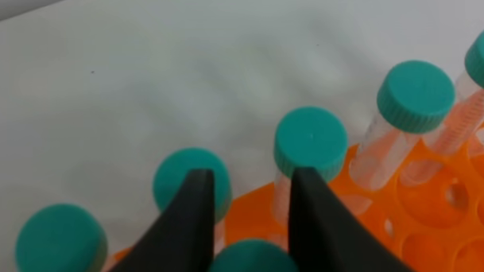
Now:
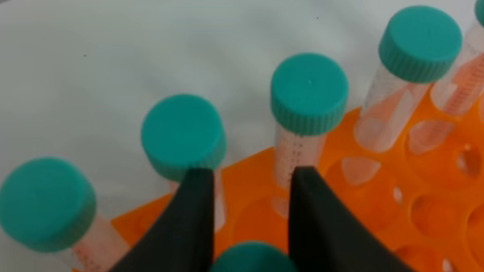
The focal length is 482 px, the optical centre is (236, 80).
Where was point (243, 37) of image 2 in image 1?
[241, 65]
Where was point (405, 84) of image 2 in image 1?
[401, 132]
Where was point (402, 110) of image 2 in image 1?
[397, 155]
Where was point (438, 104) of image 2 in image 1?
[429, 145]
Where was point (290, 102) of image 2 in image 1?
[294, 155]
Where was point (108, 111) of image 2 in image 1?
[108, 137]
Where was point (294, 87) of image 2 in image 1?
[297, 140]
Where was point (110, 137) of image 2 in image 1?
[110, 162]
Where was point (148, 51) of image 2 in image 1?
[148, 76]
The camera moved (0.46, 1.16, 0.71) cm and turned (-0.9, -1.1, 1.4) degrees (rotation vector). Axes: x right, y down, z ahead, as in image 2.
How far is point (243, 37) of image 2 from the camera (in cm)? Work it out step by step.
Same point in image 1: (241, 65)
Lens distortion: small
With the camera's turn undone = (241, 65) rotated by (0.9, 1.1, -1.4) degrees = (250, 57)
Disparity in y = 57 − 37 = 20 px
Pixels from centre = 57 − 80 = -23 px
Depth = (focal length × move down − pixels from centre × move ahead) ÷ disparity = (482 × 1.16 − (-23) × 0.71) ÷ 20 = (559.12 − (-16.33)) ÷ 20 = 575.45 ÷ 20 = 28.8 cm
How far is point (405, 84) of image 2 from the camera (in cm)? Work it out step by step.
Same point in image 1: (401, 132)
Lens distortion: small
With the camera's turn undone = (401, 132) rotated by (0.9, 1.1, -1.4) degrees = (412, 121)
Disparity in y = 121 − 84 = 37 px
Pixels from centre = 121 − 80 = 41 px
Depth = (focal length × move down − pixels from centre × move ahead) ÷ disparity = (482 × 1.16 − 41 × 0.71) ÷ 37 = (559.12 − 29.11) ÷ 37 = 530.01 ÷ 37 = 14.3 cm
